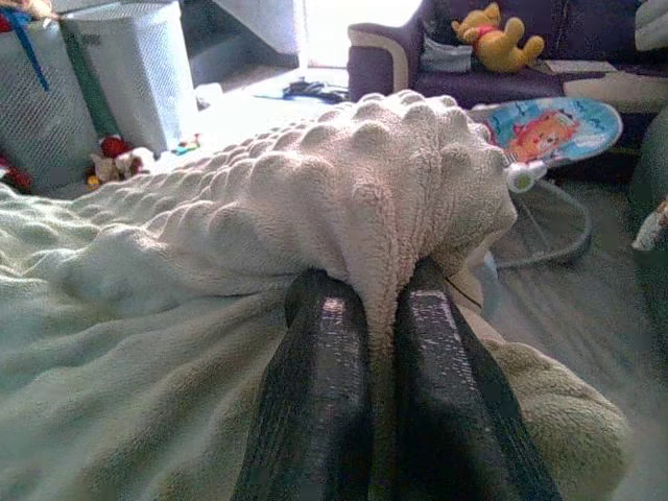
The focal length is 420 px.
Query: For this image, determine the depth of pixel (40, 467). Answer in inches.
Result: About 3.6 inches.
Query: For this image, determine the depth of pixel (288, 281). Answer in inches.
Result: About 4.0 inches.
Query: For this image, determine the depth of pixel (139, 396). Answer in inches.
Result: About 3.7 inches.
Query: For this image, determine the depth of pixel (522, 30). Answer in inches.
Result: About 54.0 inches.
